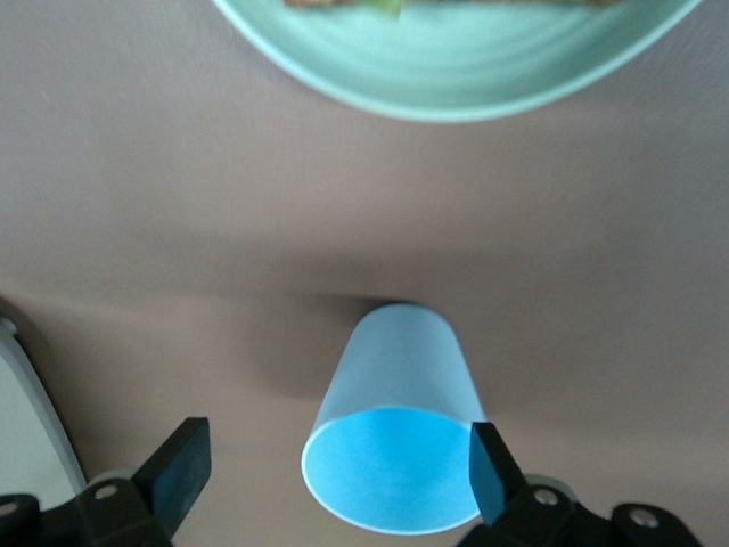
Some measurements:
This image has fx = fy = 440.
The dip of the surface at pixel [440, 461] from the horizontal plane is 87 deg.
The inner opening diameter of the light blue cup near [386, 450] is 6.4 cm.
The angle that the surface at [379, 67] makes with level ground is 34 deg.
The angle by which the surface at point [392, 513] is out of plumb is 5 deg.
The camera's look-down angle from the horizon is 61 deg.
